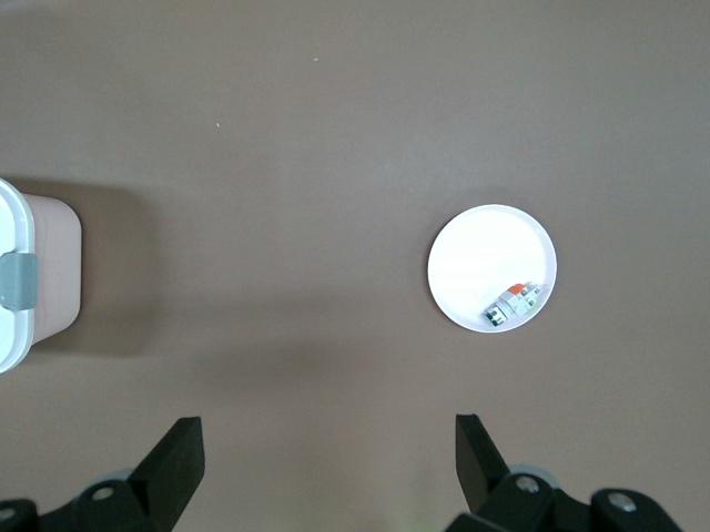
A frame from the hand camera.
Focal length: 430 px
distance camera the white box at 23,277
48.2 cm
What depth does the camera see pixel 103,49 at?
60.2 cm
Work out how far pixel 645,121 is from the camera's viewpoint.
60.8 cm
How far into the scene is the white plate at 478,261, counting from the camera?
62.7 cm
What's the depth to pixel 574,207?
62.1 cm
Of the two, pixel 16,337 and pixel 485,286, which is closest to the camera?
pixel 16,337
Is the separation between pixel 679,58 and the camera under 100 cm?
yes
